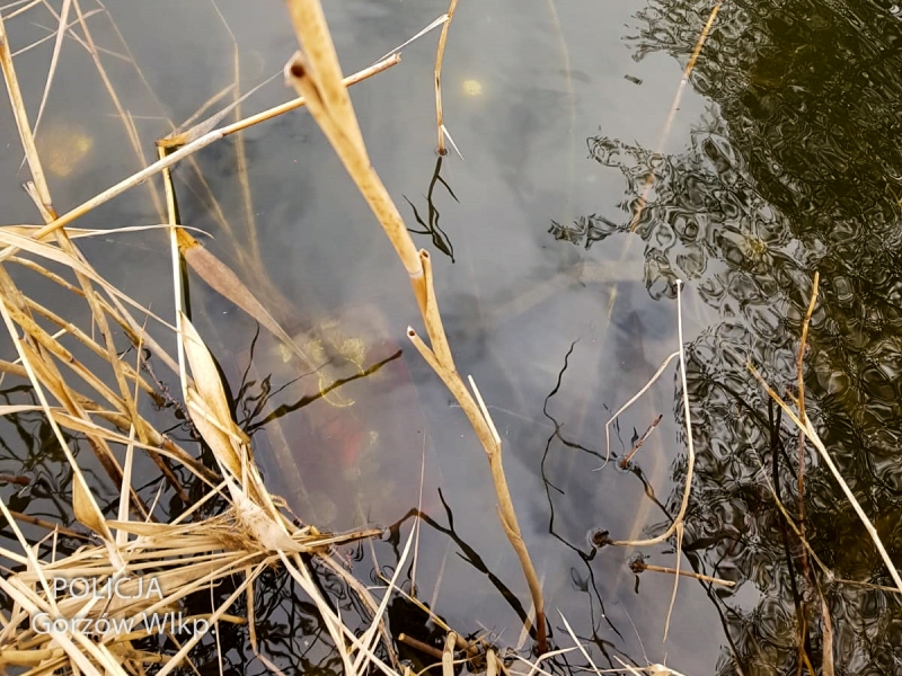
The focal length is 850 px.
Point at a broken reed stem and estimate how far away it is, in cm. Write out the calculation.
Position in the image: (497, 476)
Edge pixels: (409, 327), (545, 651)
Apparent size = √((545 − 409)² + (651 − 327)²) = 351 px
Real size ≈ 24.7 cm
Distance = focal length × real size ÷ apparent size = 850 × 24.7 ÷ 351 = 59.8 cm
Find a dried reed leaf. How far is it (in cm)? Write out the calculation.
Position in the image: (233, 290)
Edge pixels: (176, 232), (315, 367)
Apparent size = √((315 − 176)² + (367 − 232)²) = 194 px
Real size ≈ 20.1 cm
Distance = focal length × real size ÷ apparent size = 850 × 20.1 ÷ 194 = 88.1 cm
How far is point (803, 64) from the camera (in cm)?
108.4
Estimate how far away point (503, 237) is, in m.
0.971
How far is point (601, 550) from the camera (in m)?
0.812
